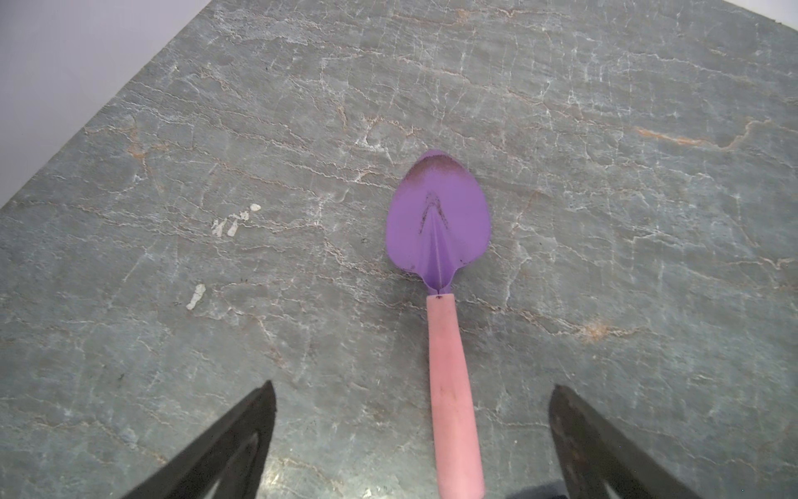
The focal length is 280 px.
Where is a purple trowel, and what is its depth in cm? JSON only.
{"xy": [439, 217], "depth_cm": 18.4}
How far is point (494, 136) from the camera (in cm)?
23.4
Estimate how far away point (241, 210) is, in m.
0.211
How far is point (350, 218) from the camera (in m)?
0.210
